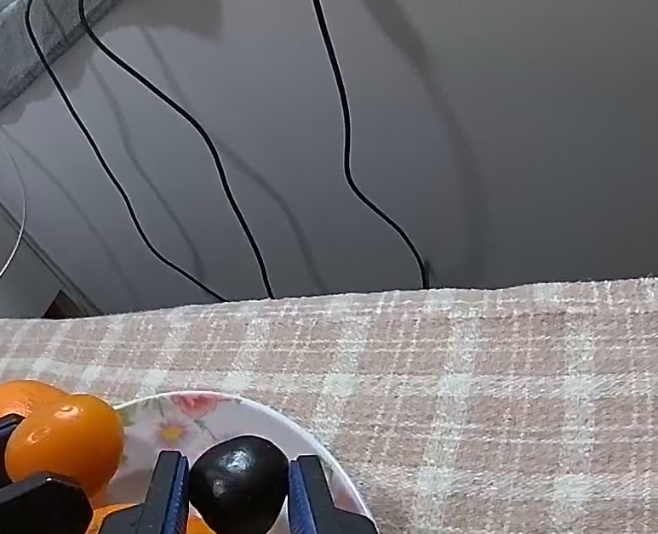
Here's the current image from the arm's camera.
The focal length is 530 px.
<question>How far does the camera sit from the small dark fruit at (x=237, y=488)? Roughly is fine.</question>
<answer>4 in.</answer>
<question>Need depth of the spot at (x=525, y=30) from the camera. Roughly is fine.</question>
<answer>12 in.</answer>
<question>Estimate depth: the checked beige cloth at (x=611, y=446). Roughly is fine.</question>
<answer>6 in.</answer>
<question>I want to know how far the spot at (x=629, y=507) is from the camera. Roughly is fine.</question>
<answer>5 in.</answer>
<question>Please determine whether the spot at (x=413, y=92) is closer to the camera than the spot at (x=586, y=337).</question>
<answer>No.</answer>
